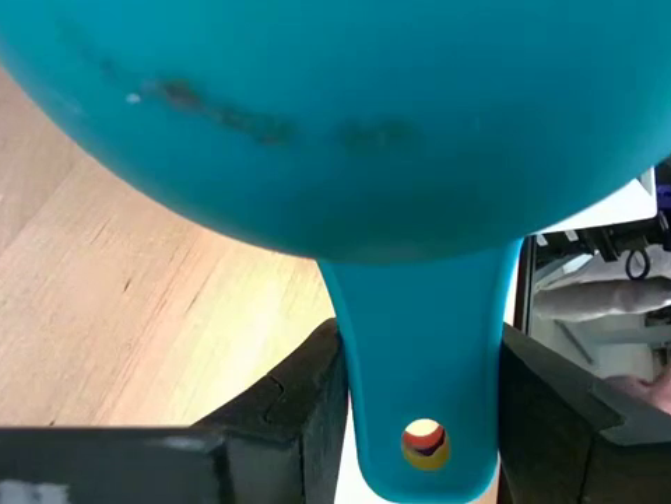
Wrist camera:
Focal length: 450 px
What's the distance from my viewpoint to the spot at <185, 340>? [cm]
Approximately 17.3cm
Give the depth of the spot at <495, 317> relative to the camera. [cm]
Approximately 7.5cm
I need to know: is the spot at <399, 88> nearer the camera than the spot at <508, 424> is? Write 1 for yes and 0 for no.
1
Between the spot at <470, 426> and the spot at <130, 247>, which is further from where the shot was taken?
The spot at <130, 247>
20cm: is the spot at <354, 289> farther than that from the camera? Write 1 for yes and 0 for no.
0
